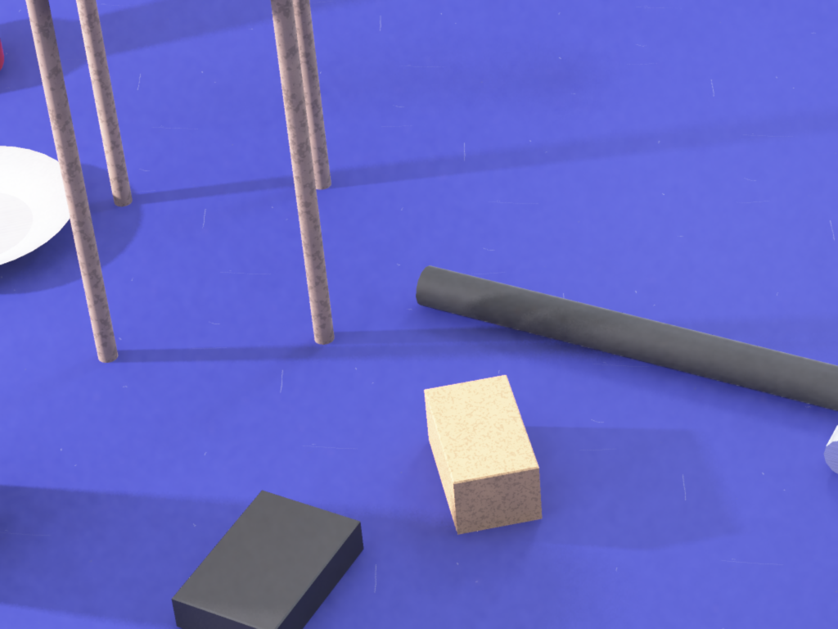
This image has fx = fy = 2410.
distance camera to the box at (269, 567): 127 cm
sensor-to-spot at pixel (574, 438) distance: 136 cm
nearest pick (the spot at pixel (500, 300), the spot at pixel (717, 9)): the spot at pixel (500, 300)
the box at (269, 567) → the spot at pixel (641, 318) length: 28 cm
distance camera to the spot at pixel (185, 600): 125 cm
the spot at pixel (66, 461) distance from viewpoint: 138 cm
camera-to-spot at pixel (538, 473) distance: 129 cm
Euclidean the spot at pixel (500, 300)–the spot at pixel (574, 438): 11 cm
